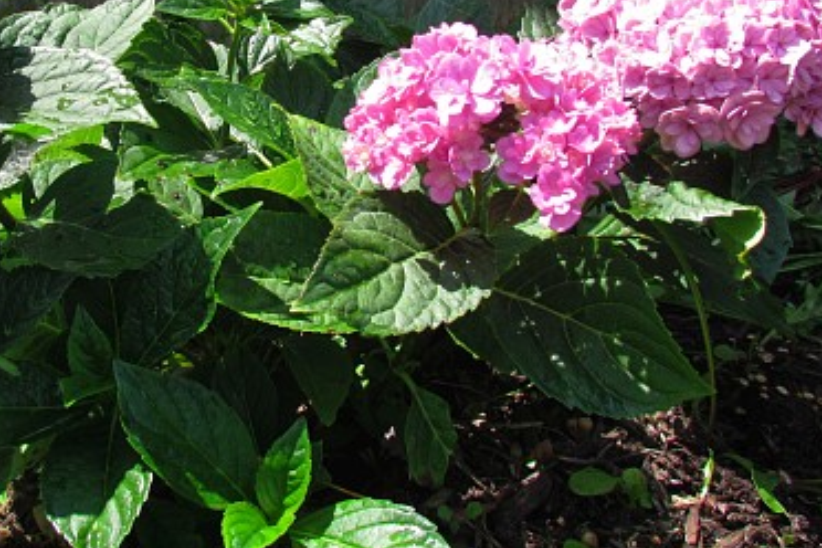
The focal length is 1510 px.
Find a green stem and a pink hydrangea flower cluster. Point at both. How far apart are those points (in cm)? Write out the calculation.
Green stem: pixel (701, 319), depth ≈ 82.0 cm
Pink hydrangea flower cluster: pixel (721, 38), depth ≈ 75.1 cm
Offset in the image plane ≈ 14.8 cm
Depth offset = 82.0 − 75.1 = 6.9 cm
Total distance = √(offset in the image plane² + depth offset²) = √(14.8² + 6.9²) = 16.3 cm
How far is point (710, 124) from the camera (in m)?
0.752
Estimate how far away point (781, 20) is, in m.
0.756
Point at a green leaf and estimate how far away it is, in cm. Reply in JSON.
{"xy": [582, 330], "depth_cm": 75.0}
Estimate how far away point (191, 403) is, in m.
0.747
